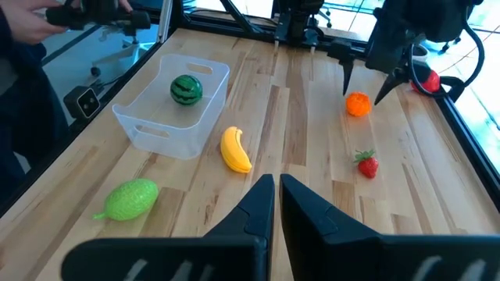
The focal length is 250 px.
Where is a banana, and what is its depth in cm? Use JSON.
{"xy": [235, 156], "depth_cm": 41.0}
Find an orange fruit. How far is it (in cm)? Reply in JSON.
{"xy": [358, 105], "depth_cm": 53.4}
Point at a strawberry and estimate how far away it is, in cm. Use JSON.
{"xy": [367, 162], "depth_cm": 43.3}
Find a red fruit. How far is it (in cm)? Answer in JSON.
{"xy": [431, 85], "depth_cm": 61.5}
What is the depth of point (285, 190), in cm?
9.0
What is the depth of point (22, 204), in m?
0.345
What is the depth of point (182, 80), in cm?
48.7
